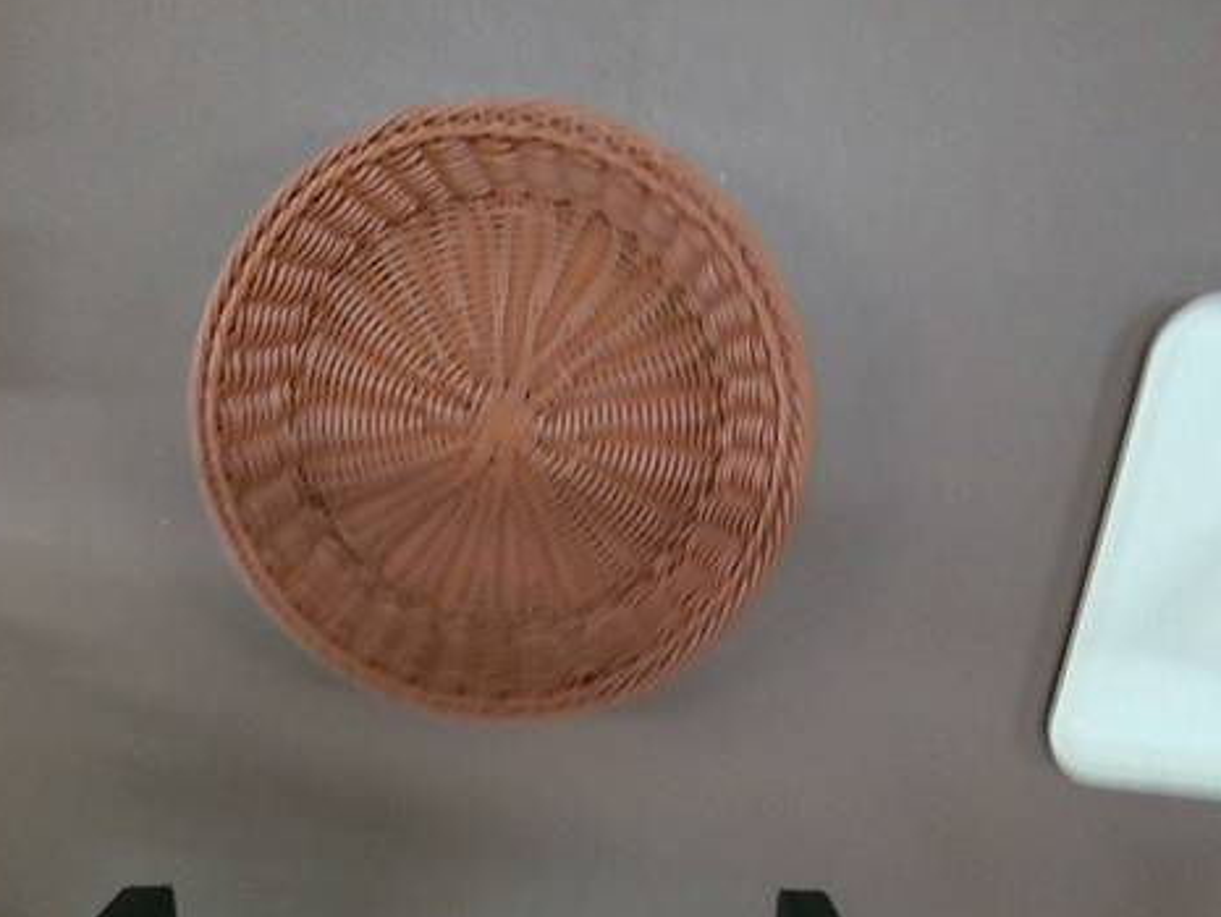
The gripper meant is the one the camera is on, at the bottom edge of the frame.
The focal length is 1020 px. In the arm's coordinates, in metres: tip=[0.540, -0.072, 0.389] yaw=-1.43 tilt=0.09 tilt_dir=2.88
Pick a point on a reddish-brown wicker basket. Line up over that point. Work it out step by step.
Reddish-brown wicker basket: at (501, 410)
Going straight down, the gripper lands at: (559, 497)
Gap right in the image ≈ -0.029 m
Gap up in the image ≈ 0.046 m
Image right, in the arm's axes = (cos(yaw), sin(yaw)) = (cos(-1.43), sin(-1.43)) = (0.140, -0.990)
Image up, in the arm's axes = (-sin(yaw), cos(yaw)) = (0.990, 0.140)
Move = gap right * image right + gap up * image up = -0.029 * (0.140, -0.990) + 0.046 * (0.990, 0.140) = (0.041, 0.035) m
Target = tip + move = (0.540, -0.072) + (0.041, 0.035) = (0.581, -0.037) m
Distance to move = sqrt(0.041^2 + 0.035^2) = 0.054 m
Already lined up (within 0.02 m)? 0.054 >= 0.02, so no
